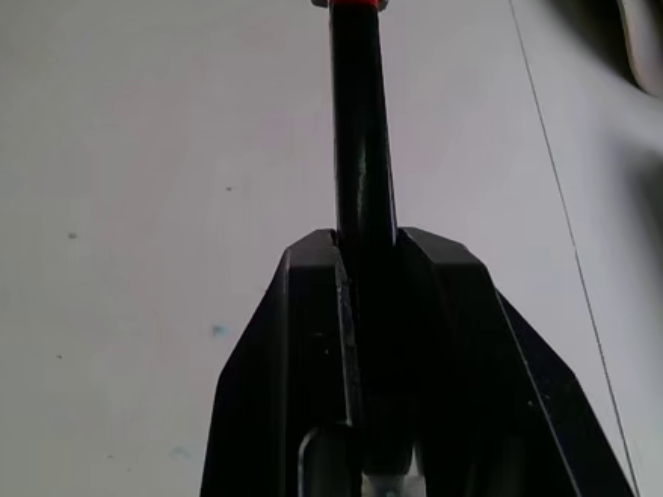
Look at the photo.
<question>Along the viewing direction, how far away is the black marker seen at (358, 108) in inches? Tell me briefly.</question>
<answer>Roughly 3.8 inches from the viewpoint.</answer>
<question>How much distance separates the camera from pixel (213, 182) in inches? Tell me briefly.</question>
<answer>It's about 8.4 inches away.</answer>
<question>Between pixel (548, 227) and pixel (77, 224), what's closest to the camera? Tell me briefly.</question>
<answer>Should be pixel (77, 224).</answer>
